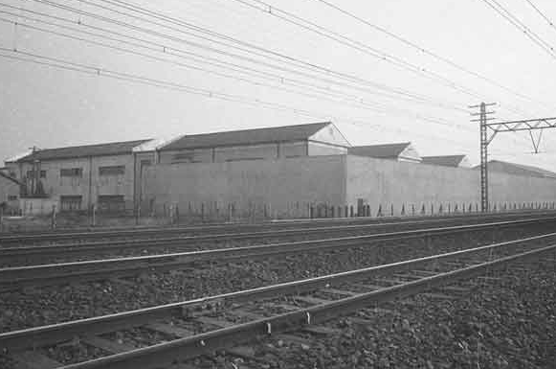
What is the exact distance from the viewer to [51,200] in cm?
4515

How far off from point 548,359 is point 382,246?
8.03 m

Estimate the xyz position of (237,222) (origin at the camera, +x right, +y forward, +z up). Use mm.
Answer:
(-2127, 26541, -2043)

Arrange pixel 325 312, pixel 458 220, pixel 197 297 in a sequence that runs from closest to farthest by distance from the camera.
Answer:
pixel 325 312, pixel 197 297, pixel 458 220

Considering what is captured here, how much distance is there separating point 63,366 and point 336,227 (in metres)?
15.7

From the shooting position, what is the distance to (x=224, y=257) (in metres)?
10.7

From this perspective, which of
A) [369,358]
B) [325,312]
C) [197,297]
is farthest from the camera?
[197,297]

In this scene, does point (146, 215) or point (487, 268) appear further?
point (146, 215)

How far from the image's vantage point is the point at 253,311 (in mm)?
6376

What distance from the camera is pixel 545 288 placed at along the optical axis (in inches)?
304

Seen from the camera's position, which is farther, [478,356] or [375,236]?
[375,236]

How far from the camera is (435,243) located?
46.5ft

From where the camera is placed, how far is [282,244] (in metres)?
11.8

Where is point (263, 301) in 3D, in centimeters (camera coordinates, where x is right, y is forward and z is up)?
(-19, 688, -161)

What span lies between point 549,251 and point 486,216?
2318cm

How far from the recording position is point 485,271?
912 cm

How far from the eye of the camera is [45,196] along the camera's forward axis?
55494 millimetres

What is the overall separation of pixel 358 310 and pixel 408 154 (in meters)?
54.7

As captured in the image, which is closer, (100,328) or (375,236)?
(100,328)

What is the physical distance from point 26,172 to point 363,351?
64.9 metres

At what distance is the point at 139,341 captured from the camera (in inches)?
204

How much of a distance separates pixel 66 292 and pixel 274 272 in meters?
3.65

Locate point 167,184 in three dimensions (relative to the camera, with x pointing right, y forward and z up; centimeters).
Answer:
(-995, 4541, 0)
